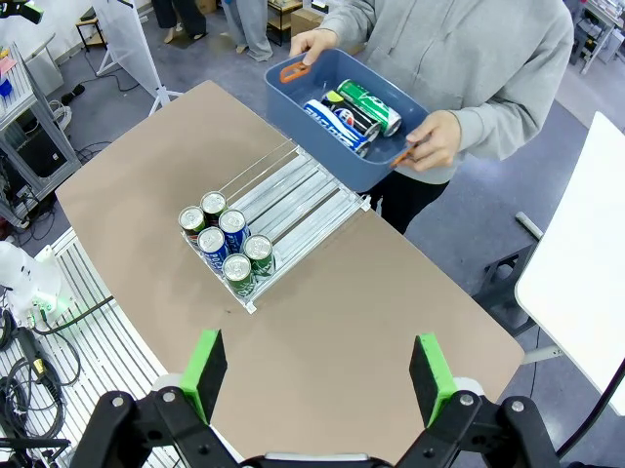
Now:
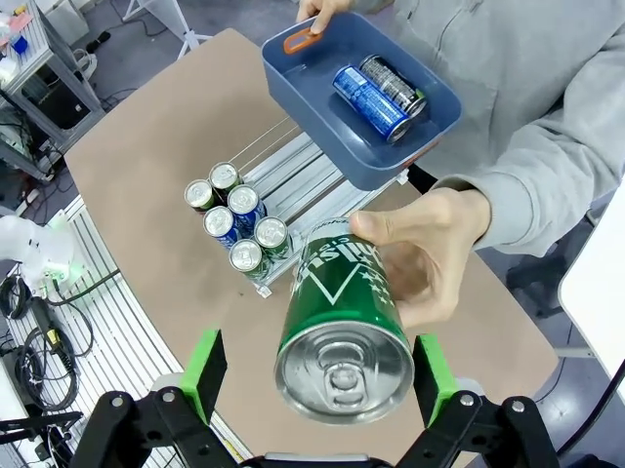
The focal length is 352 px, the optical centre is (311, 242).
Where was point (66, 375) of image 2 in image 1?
[52, 406]
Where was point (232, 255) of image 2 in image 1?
[224, 268]
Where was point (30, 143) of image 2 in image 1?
[8, 189]
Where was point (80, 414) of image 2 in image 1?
[68, 442]
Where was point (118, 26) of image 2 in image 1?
[92, 80]
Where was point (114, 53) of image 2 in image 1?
[88, 106]
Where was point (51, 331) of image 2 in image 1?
[37, 361]
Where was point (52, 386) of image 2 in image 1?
[36, 417]
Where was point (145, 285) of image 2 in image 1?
[136, 307]
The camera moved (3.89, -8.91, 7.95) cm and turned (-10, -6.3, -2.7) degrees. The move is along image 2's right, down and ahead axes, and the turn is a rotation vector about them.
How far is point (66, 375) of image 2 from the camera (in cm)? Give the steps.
Match in image 1: (52, 406)
Lens distortion: too large to triangulate
Depth ~ 76.1 cm
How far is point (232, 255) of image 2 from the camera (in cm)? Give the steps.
Match in image 1: (224, 268)
Lens distortion: small
Corrected for the turn = (224, 268) rotated by (10, 6.3, 2.7) degrees = (264, 203)
Shift in y = 203 - 255 = -52 px
Pixels from centre = 203 - 242 = -39 px
Depth = (focal length * move down - pixels from centre * move ahead) / shift = (352 * (-8.91) - (-39) * 7.95) / (-52) = (-3136.32 - (-310.05)) / (-52) = -2826.27 / (-52) = 54.4 cm
